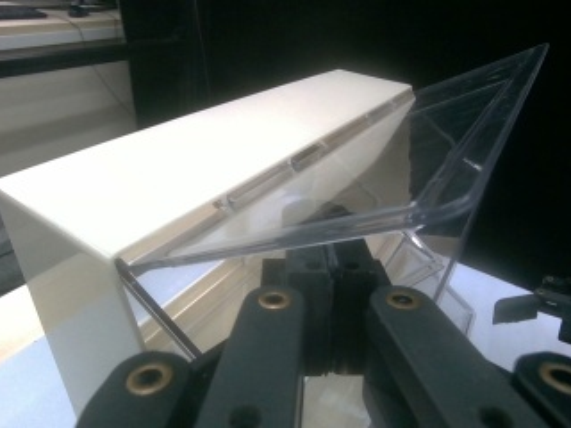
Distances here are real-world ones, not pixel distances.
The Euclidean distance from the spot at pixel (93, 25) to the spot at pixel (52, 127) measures 0.42 metres.
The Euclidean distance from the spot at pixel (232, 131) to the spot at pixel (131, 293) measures 0.10 metres.
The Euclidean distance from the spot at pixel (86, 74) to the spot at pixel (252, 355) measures 1.75 metres.
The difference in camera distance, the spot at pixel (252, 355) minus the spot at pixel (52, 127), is -1.40 metres.
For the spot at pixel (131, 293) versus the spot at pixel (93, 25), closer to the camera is the spot at pixel (131, 293).
